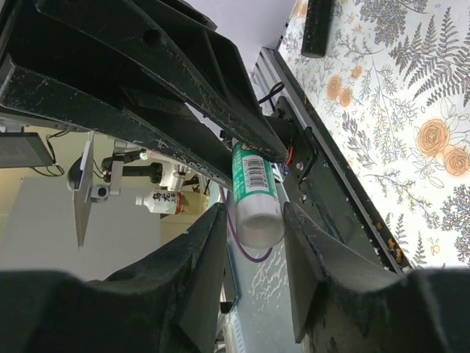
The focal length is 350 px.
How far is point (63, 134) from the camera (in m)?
0.90
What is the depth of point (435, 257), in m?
0.35
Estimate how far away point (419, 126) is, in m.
0.39
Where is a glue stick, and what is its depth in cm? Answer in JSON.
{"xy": [257, 203], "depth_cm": 13.8}
